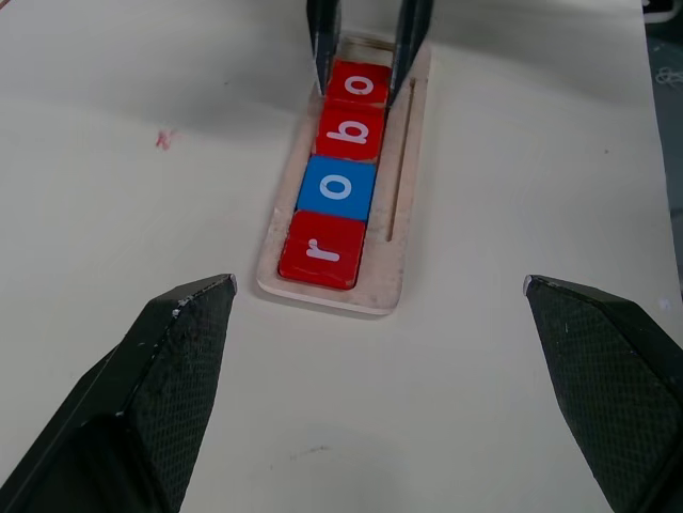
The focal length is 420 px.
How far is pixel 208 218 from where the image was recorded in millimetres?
179

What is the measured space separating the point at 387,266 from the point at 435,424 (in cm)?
6.3

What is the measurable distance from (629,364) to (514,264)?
0.405 feet

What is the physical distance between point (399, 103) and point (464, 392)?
0.475ft

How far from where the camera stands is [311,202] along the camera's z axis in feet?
0.59

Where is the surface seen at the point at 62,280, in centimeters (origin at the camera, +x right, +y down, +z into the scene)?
(-10.8, 0.8, 16.0)

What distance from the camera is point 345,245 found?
172mm

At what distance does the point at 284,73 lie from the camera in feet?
0.73

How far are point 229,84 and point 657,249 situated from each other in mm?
222

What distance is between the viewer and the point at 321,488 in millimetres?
139

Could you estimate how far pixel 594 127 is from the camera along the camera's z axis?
0.23 metres

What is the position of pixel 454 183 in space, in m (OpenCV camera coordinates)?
(0.053, -0.036, 0.202)

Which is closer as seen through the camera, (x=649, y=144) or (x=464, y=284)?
(x=464, y=284)

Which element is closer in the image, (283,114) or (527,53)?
(283,114)

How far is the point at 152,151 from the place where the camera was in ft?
0.63

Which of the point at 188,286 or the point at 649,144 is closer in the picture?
the point at 188,286

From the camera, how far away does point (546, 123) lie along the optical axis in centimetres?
22.5
